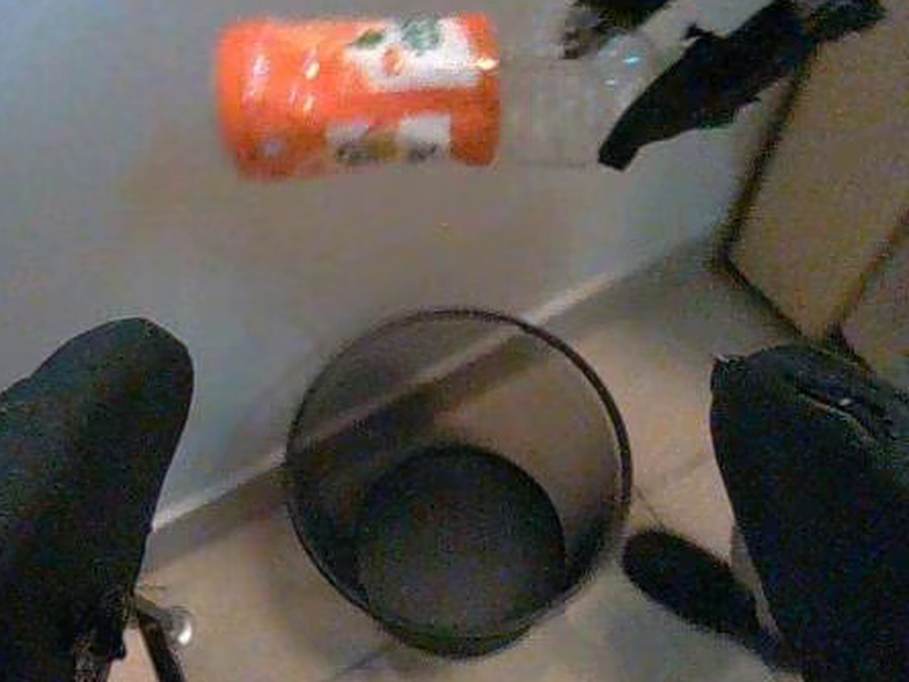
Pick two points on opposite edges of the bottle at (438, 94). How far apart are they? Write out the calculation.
Actual size ≈ 16.0 cm
Endpoints: (220, 99), (637, 90)
Size in pixels = sqrt((637 - 220)^2 + (99 - 90)^2) = 417 px
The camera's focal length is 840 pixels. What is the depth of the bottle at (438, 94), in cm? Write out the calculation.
Depth = focal length * actual size / size in pixels = 840 * 16.0 / 417 = 32.2 cm
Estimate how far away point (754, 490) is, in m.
0.092
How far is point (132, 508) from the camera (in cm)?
8.3
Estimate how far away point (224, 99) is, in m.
0.315
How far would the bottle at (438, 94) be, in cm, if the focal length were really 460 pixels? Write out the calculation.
Depth = focal length * actual size / size in pixels = 460 * 16.0 / 417 = 17.6 cm
